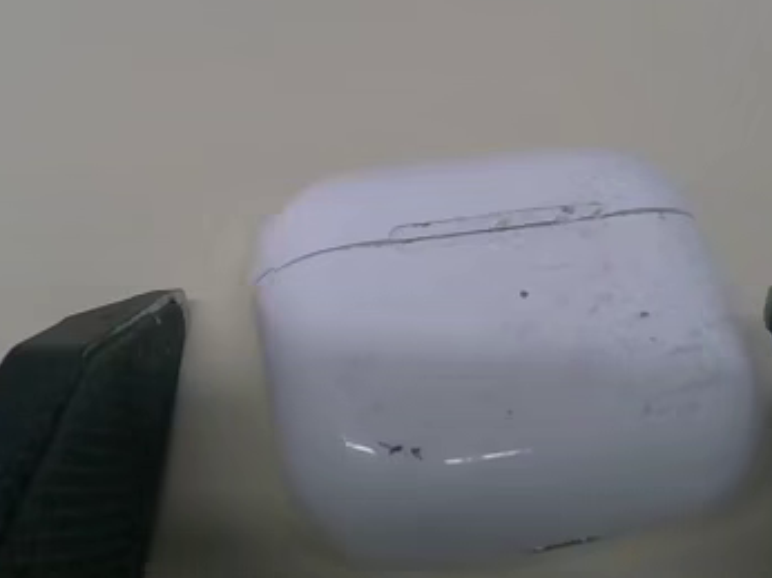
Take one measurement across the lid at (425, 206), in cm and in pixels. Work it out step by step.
Real size ≈ 4.5 cm
Edge pixels: (263, 233), (655, 170)
Size in the image = √((655 - 263)² + (233 - 170)²) = 397 px
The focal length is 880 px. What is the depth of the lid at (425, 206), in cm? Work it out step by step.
Depth = focal length · real size / size in the image = 880 · 4.5 / 397 = 10.0 cm
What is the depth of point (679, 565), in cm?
9.3
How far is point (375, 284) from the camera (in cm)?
8.7
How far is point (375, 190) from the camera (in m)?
0.094
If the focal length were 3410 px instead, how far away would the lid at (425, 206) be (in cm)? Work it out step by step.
Depth = focal length · real size / size in the image = 3410 · 4.5 / 397 = 38.7 cm
